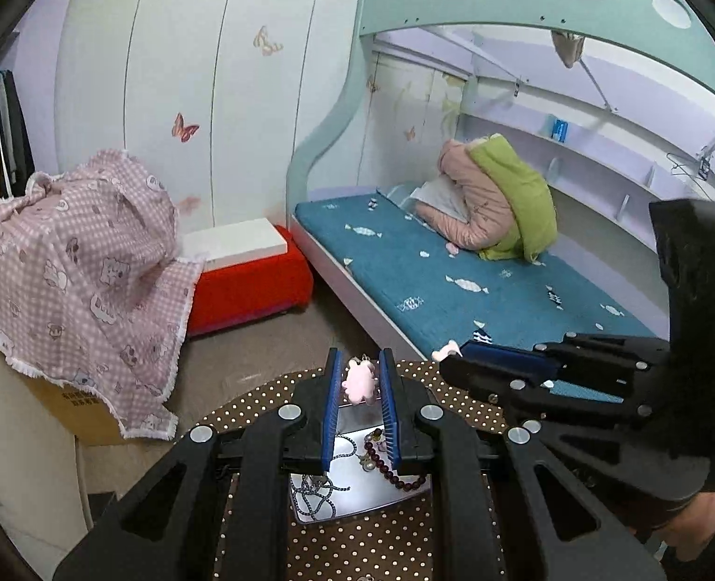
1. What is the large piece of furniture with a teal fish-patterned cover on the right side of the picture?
It is a bed.
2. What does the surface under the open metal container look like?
It is a brown surface covered with small white polka dots.
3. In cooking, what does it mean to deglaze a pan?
Adding liquid to loosen browned bits
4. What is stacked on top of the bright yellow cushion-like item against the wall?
That cushion-like item is red, not yellow, and a flat white slab is resting on it.
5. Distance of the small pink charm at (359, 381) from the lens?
4.8 inches, roughly.
